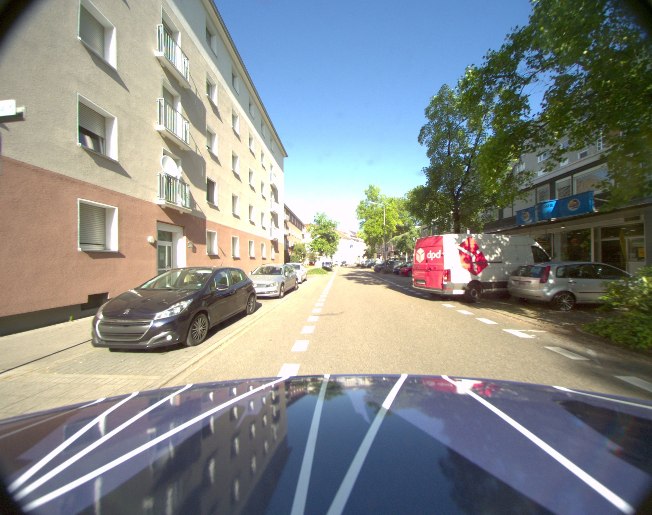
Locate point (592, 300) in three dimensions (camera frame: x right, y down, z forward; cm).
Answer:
(771, 119, 666)

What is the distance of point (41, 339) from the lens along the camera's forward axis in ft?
16.7

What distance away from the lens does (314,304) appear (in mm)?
8608

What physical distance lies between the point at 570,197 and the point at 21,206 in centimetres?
2368

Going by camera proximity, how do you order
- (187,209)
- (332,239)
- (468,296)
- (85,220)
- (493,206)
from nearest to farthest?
1. (85,220)
2. (468,296)
3. (187,209)
4. (493,206)
5. (332,239)

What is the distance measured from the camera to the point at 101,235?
7001 mm

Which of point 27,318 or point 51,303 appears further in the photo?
point 51,303

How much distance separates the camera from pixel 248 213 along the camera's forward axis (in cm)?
1756

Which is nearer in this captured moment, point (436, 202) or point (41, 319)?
point (41, 319)

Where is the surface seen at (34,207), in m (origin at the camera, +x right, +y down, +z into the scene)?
(-6.68, -1.20, 5.23)

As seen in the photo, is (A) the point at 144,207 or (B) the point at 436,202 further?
(B) the point at 436,202

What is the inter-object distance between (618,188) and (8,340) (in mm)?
15451

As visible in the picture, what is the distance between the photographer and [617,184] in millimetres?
6413

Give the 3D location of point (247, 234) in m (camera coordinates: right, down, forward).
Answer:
(-6.02, -1.93, 17.29)

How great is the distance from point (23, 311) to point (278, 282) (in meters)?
6.58

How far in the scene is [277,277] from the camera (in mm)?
10333

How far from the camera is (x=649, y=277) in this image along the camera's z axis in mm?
4256

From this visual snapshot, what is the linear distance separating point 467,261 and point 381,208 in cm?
3319

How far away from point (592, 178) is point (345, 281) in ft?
54.0

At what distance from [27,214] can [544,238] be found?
23249mm

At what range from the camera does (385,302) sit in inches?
363

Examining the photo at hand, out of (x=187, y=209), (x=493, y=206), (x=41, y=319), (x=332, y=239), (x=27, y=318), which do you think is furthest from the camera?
(x=332, y=239)

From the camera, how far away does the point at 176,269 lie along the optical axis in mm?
10065
